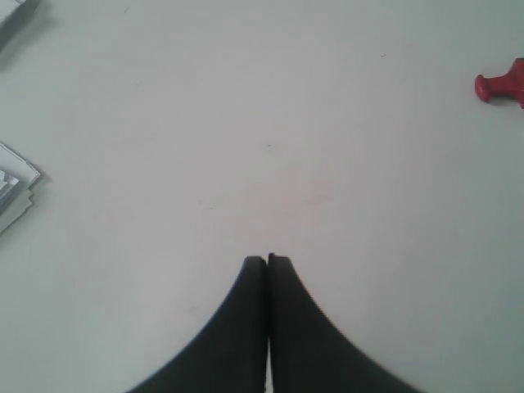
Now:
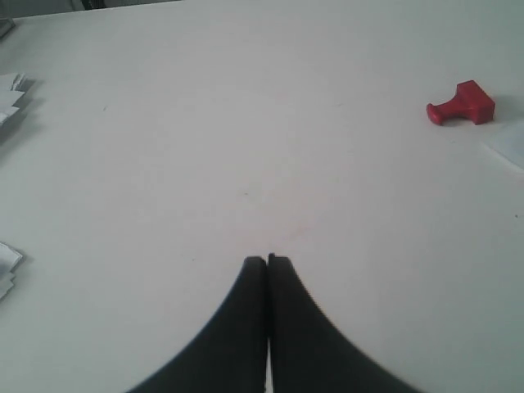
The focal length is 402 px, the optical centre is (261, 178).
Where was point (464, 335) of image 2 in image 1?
[456, 330]
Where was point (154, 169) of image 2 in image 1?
[176, 98]
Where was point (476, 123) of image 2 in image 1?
[522, 107]
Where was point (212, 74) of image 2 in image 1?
out of view
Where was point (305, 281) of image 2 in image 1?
[317, 251]
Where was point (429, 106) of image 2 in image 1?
[478, 78]
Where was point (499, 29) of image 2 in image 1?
out of view
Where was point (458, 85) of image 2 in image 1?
[516, 60]
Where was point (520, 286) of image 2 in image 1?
[519, 292]
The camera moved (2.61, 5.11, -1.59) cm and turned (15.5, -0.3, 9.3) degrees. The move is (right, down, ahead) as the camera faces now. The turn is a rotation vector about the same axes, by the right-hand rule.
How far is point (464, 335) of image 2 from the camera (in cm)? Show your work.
Match in image 1: (456, 330)
Lens distortion: small
Corrected for the turn = (456, 330) rotated by (-15.5, 0.3, -9.3) degrees = (522, 431)
Parallax in y = 431 - 335 = 96 px
Pixels from centre = 431 - 178 = 253 px
Depth = (focal length * move down - pixels from centre * move ahead) / parallax = (402 * 5.11 - 253 * (-1.59)) / 96 = (2054.22 - (-402.27)) / 96 = 2456.49 / 96 = 25.6 cm
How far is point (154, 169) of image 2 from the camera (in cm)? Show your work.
Match in image 1: (176, 98)
Lens distortion: small
Corrected for the turn = (176, 98) rotated by (-15.5, 0.3, -9.3) degrees = (176, 222)
Parallax in y = 222 - 169 = 53 px
Pixels from centre = 222 - 178 = 44 px
Depth = (focal length * move down - pixels from centre * move ahead) / parallax = (402 * 5.11 - 44 * (-1.59)) / 53 = (2054.22 - (-69.96)) / 53 = 2124.18 / 53 = 40.1 cm
